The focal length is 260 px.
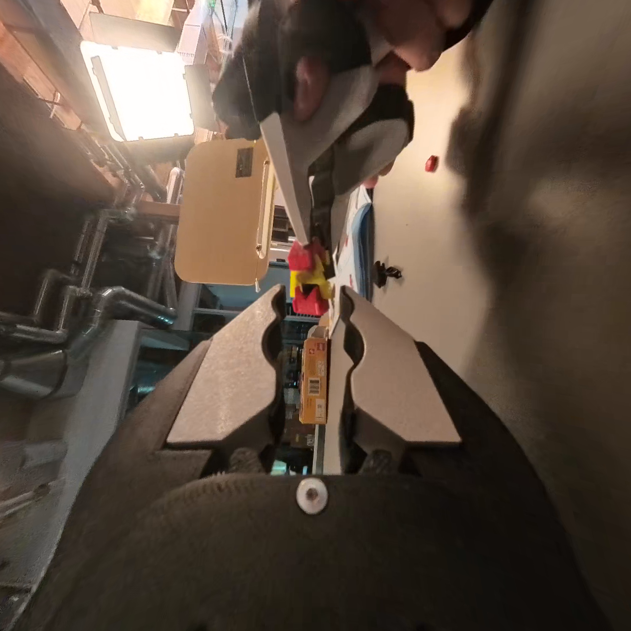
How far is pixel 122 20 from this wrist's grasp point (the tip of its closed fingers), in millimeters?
968

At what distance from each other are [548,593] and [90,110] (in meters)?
3.515

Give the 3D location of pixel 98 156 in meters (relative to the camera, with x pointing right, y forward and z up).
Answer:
(-2.176, 2.650, 1.587)

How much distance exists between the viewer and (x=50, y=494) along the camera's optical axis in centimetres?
225.0

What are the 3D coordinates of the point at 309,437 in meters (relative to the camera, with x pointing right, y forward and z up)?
(-0.092, 3.808, -1.761)

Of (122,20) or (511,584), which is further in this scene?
(122,20)

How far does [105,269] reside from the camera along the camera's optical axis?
3.107m

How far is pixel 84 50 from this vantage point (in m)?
0.649

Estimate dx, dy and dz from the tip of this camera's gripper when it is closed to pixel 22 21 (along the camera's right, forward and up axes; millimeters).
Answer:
(-1903, 1569, 1898)

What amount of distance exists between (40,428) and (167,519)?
11.846ft

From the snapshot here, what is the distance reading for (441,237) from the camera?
0.482 ft

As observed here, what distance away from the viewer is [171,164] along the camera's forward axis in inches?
145.93

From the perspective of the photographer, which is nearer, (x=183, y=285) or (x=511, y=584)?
(x=511, y=584)

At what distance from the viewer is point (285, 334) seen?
194.70 inches

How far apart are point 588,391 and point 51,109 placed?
4.100 m

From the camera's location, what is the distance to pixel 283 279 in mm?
4694

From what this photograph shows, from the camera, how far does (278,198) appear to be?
14.129ft

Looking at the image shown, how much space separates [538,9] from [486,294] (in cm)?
10.3

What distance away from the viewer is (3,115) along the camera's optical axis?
192.6 centimetres

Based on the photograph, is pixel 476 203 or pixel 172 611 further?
pixel 476 203

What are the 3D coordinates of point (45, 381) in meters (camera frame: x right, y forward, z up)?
(-2.264, 2.220, -0.550)

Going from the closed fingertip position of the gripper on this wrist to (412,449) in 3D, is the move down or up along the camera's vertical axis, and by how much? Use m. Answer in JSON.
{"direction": "down", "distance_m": 0.047}

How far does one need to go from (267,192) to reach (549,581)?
0.626m

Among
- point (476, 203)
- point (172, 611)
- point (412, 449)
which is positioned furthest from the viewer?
point (476, 203)

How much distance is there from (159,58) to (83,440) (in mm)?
3070

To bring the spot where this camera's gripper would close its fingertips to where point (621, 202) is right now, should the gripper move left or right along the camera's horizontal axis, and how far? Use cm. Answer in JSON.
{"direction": "right", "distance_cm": 7.5}

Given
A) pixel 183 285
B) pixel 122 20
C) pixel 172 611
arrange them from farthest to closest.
pixel 183 285, pixel 122 20, pixel 172 611
